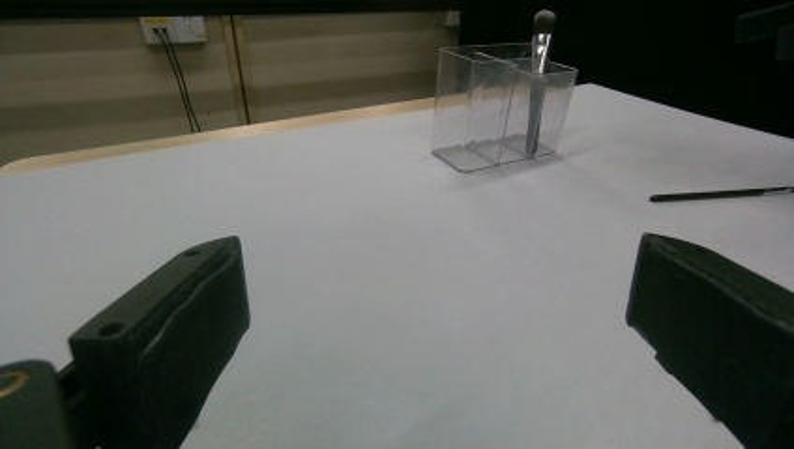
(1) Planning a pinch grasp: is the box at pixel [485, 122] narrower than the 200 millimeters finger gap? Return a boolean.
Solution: true
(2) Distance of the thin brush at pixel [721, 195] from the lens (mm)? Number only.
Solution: 360
